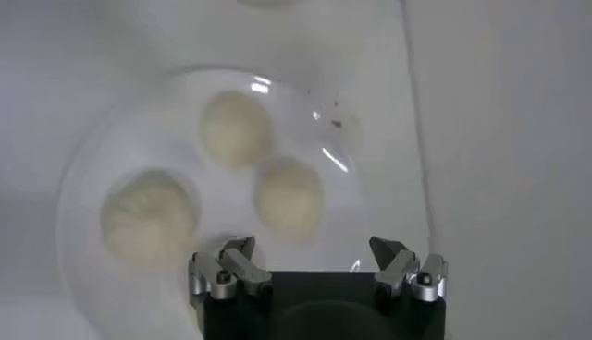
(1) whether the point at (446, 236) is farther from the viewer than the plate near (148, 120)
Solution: yes
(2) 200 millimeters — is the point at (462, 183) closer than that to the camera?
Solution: no
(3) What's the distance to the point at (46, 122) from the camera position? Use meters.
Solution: about 0.284 meters
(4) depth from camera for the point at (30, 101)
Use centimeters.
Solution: about 28.3 centimeters
